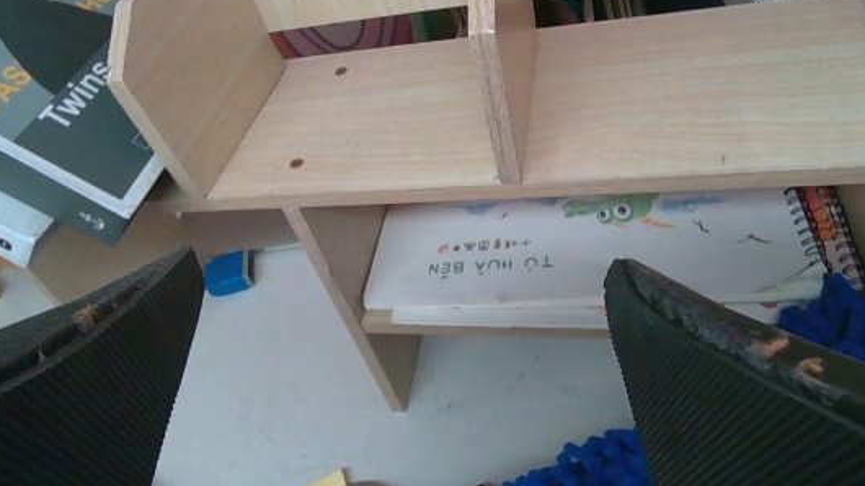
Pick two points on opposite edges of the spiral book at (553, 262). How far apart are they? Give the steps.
True size ≈ 28.0 cm
Endpoints: (371, 271), (819, 250)
Size in the image = √((819 - 371)² + (271 - 250)²) = 448 px
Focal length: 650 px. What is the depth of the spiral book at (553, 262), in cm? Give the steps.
Distance = focal length × true size / size in the image = 650 × 28.0 / 448 = 40.6 cm
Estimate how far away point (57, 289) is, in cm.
51.5
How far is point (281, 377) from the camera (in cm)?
58.3
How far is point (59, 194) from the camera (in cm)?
34.1
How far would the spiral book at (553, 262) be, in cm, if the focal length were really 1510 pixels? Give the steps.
Distance = focal length × true size / size in the image = 1510 × 28.0 / 448 = 94.4 cm
